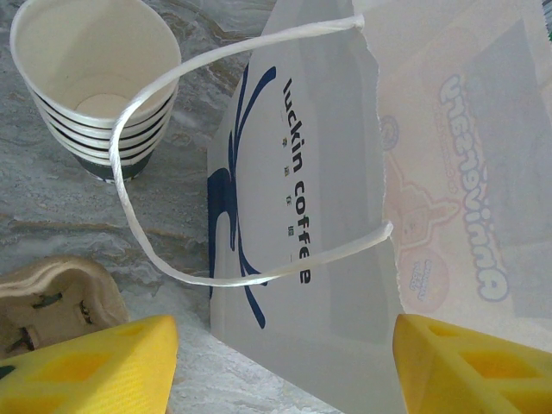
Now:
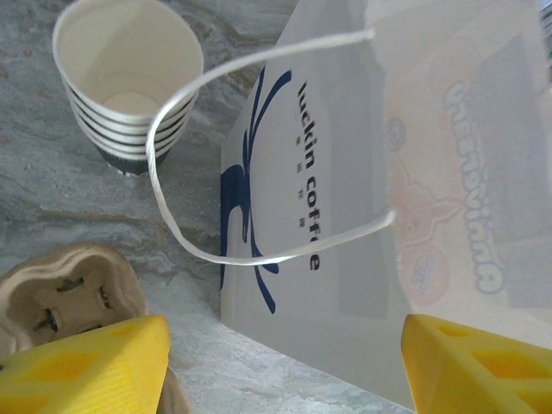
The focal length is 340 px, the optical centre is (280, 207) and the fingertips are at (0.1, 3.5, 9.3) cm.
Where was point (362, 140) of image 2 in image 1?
[355, 141]
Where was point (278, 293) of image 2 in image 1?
[267, 307]
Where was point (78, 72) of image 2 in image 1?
[44, 75]
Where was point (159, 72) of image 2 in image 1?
[135, 70]
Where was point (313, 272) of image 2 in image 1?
[304, 286]
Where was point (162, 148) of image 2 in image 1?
[143, 152]
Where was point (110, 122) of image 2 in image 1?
[83, 126]
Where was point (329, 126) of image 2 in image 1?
[317, 126]
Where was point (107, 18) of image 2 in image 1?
[73, 13]
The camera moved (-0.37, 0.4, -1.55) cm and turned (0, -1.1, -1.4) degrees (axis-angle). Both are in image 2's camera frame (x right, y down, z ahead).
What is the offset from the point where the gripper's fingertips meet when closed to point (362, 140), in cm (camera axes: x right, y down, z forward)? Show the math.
In image 1: (355, 141)
Lens distortion: small
Corrected for the turn = (355, 141) rotated by (0, 1.1, 1.4) degrees = (363, 143)
Disparity in y = 143 - 140 = 3 px, too small to triangulate
Estimated depth ≈ 14.0 cm
Right of the camera = (x - centre x) × depth / focal length = (362 - 280) × 14.0 / 340 = 3.4 cm
Down from the camera = (y - centre y) × depth / focal length = (140 - 207) × 14.0 / 340 = -2.8 cm
From the fingertips = (right, down, depth) - fingertips = (3.4, -2.8, 14.0) - (0.1, 3.5, 9.3) = (3.3, -6.3, 4.7) cm
Would closing now pinch that exact spot? no
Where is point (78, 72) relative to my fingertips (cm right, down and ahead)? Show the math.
In image 1: (44, 75)
Lens distortion: small
Corrected for the turn = (44, 75) rotated by (0, 1.1, 1.4) degrees = (57, 71)
Disparity in x = 57 - 78 = -21 px
Pixels from centre = 57 - 280 = -223 px
Depth = (focal length × move right - pixels from centre × move ahead) / disparity = (340 × (-0.37) - (-223) × (-1.55)) / (-21) = (-125.8 - 345.65) / (-21) = -471.45 / (-21) = 22.4 cm
Right of the camera ≈ -13.4 cm
Down from the camera ≈ -9.1 cm
From the fingertips = (right, down, depth) - fingertips = (-13.4, -9.1, 22.4) - (0.1, 3.5, 9.3) = (-13.5, -12.6, 13.1) cm
Would closing now pinch that exact spot? no
